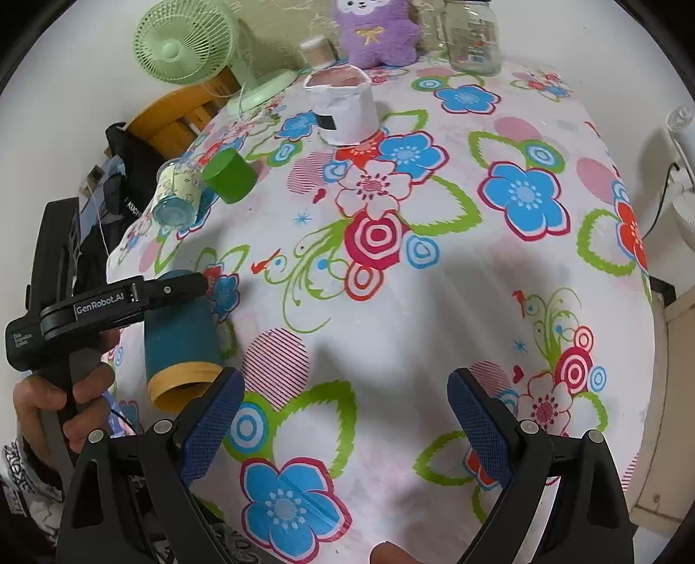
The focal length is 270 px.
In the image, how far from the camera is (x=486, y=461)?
0.070 meters

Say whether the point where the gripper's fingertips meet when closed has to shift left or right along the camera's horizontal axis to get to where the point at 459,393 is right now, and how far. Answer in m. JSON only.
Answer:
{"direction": "right", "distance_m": 0.047}

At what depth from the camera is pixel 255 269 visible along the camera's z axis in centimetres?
22.2

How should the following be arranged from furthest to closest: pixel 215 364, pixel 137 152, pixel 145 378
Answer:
1. pixel 137 152
2. pixel 145 378
3. pixel 215 364

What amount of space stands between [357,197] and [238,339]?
0.502 feet

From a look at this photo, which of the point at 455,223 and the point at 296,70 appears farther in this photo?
the point at 296,70

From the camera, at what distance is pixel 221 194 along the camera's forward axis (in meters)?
0.263

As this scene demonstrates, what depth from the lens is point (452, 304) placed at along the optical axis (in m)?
0.157

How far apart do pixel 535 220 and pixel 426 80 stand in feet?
0.892

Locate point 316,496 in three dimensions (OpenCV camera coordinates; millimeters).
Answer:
(-19, 128, 136)

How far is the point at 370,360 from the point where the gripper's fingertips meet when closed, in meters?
0.035

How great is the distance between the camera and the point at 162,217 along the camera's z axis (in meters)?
0.263

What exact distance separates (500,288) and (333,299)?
113 mm

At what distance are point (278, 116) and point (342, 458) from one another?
444 millimetres

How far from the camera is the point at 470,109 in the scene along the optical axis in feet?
0.727

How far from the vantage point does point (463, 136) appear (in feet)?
0.683

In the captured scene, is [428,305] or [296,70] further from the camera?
[296,70]

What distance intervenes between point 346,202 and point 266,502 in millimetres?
244

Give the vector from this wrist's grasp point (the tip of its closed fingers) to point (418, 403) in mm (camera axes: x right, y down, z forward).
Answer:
(41, 25, 13)

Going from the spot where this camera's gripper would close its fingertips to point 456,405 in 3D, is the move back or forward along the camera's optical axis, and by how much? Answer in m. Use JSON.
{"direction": "back", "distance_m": 0.026}

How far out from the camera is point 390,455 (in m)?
0.135

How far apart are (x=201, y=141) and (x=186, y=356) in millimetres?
493

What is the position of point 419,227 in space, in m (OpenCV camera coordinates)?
(0.054, -0.050, 0.185)

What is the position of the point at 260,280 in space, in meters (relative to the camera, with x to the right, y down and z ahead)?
(-0.070, -0.014, 0.215)

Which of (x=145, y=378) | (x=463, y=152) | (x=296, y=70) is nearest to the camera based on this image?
(x=463, y=152)

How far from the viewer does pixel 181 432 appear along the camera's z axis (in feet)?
0.211

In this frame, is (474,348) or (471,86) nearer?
(474,348)
